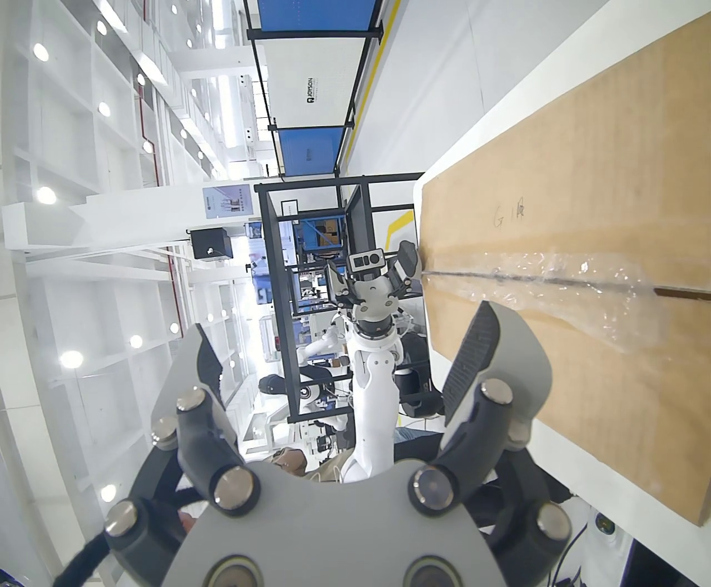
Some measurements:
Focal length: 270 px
Where along the depth axis is point (318,197), counting from the camera?
1: 7.2 m
2: 3.6 m
Answer: 2: 3.6 m
Is point (259,261) more in the foreground than the box seen at (582,221)?
1: Yes
2: No
Answer: 2: No
Tell me if point (291,113) is nearer to the camera than 7 m.
1: Yes
2: No
Answer: 1: Yes
dist point (291,113) to the box seen at (582,221)?
1: 3.4 m
2: 1.8 m
Answer: 1: 3.4 m
Is point (474,358) farther from the camera than point (211,104), or is it the other way around?
1: point (211,104)
2: point (474,358)
Answer: 1: point (211,104)
